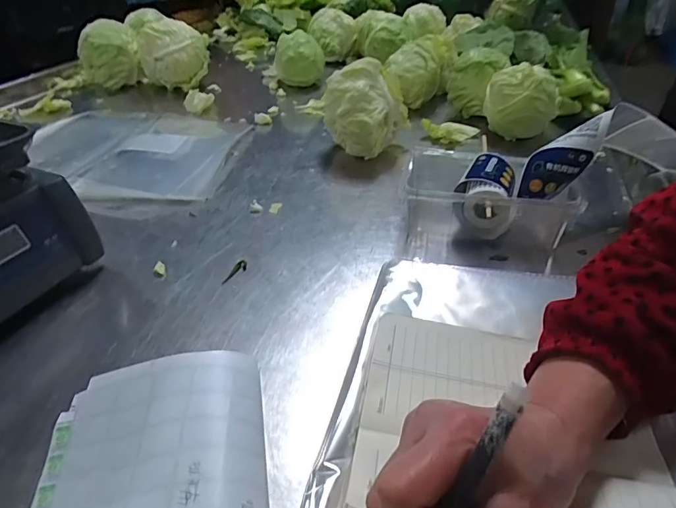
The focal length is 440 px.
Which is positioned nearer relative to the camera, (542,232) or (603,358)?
(603,358)

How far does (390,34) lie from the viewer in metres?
0.829

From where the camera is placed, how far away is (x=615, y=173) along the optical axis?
0.567 meters

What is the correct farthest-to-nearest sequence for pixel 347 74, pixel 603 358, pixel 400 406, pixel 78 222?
pixel 347 74, pixel 78 222, pixel 400 406, pixel 603 358

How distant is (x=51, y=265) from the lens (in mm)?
397

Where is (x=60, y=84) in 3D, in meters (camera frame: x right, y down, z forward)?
(-0.574, -0.351, 0.906)

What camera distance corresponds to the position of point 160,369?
307 mm

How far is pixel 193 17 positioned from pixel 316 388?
1.326 m

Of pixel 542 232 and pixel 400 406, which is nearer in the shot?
pixel 400 406

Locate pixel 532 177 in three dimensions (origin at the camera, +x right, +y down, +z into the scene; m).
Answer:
(0.189, -0.074, 0.426)

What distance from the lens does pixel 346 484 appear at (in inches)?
10.20

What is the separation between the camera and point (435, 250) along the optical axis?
46.5 cm

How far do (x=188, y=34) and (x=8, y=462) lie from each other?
2.564 feet

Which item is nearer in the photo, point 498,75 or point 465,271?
point 465,271

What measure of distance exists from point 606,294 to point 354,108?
1.294ft

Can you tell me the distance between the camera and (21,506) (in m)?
0.263

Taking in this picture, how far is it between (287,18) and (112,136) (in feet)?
2.168

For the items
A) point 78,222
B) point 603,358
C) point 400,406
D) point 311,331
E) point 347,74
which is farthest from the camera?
point 347,74

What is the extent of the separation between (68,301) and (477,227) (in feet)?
1.327

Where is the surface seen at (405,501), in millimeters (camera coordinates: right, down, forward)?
(27, 99, 176)

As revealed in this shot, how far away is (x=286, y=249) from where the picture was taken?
0.466 meters

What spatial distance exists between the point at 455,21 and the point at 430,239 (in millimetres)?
590

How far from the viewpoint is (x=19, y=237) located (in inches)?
14.73
